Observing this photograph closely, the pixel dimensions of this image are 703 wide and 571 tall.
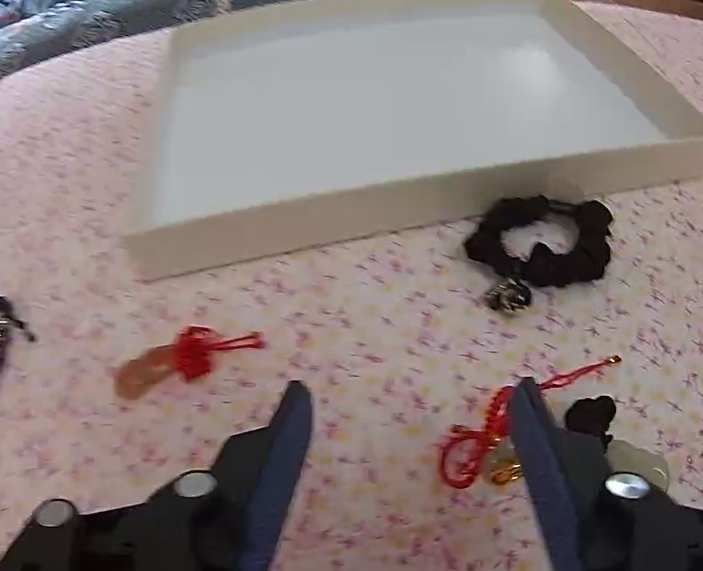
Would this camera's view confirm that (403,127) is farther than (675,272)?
Yes

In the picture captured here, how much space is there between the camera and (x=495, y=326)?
0.661 ft

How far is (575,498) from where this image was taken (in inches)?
2.86

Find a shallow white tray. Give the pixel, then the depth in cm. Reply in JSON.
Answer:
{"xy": [409, 114], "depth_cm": 29.3}

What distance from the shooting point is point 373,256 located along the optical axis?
0.751 ft

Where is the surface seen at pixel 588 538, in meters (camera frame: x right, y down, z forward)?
(0.036, 0.041, 0.064)

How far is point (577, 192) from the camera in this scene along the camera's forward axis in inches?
8.91

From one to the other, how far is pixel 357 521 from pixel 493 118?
242 mm

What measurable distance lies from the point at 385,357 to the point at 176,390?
8.9 cm

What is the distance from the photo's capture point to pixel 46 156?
313mm

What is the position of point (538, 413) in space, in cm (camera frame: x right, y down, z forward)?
(4.0, 2.8, 9.8)

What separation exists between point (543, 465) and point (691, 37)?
0.506 m

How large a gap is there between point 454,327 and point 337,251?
2.61 inches

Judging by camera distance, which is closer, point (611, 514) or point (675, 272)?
point (611, 514)

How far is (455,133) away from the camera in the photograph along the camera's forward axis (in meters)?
0.279

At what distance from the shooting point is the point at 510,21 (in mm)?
374

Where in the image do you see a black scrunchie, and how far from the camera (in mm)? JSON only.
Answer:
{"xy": [542, 241], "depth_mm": 226}

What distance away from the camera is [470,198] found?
0.225 metres

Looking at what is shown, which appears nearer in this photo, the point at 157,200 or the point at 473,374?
the point at 473,374

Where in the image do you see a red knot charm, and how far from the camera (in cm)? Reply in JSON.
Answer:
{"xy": [186, 359], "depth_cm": 19.4}
